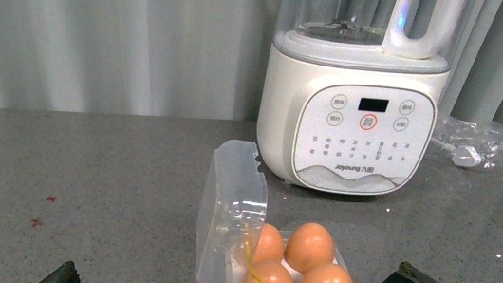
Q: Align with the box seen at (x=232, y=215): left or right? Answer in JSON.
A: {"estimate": "right"}
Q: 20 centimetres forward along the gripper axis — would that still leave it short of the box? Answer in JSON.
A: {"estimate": false}
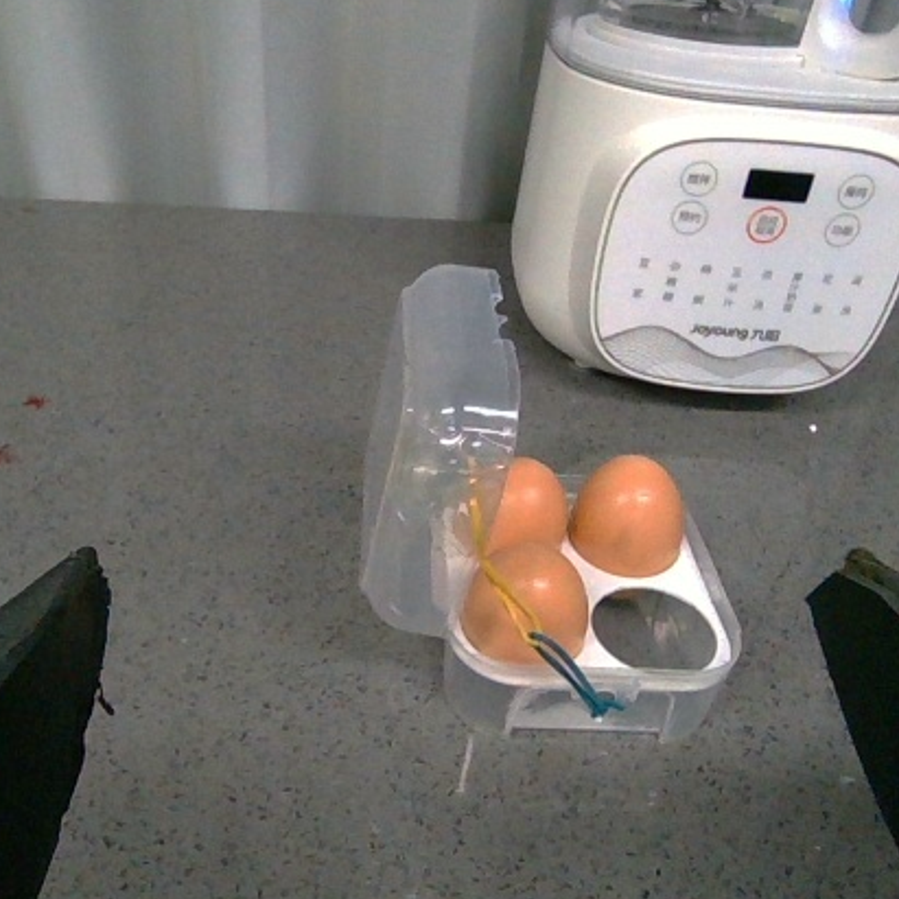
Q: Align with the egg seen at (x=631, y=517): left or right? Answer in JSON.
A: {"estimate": "right"}
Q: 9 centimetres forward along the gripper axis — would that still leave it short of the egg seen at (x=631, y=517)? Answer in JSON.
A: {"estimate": true}
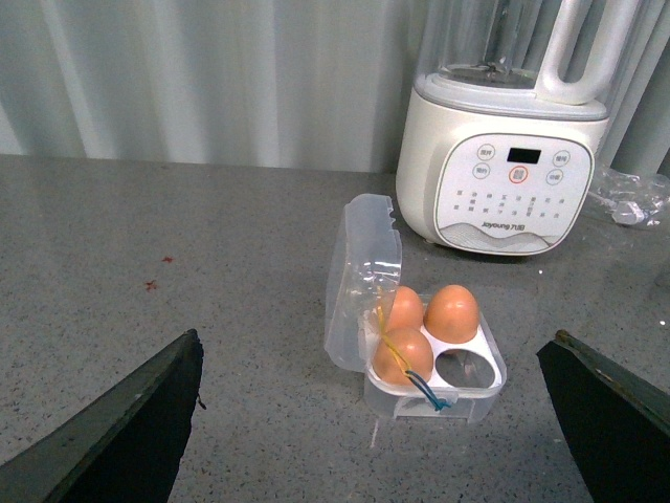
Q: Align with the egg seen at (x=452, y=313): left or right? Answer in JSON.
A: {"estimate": "right"}
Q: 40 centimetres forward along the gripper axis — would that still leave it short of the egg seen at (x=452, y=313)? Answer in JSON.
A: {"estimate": false}
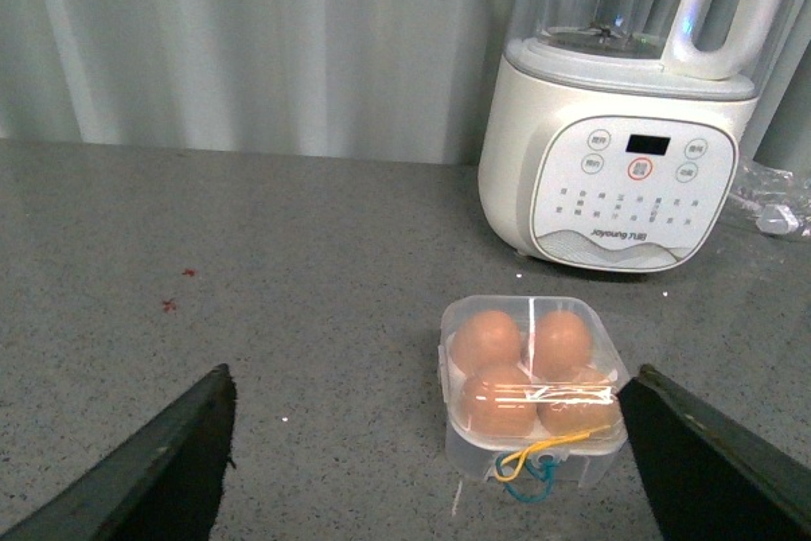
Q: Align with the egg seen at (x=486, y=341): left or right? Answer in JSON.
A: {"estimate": "right"}
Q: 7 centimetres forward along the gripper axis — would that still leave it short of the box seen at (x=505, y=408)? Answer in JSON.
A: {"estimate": true}
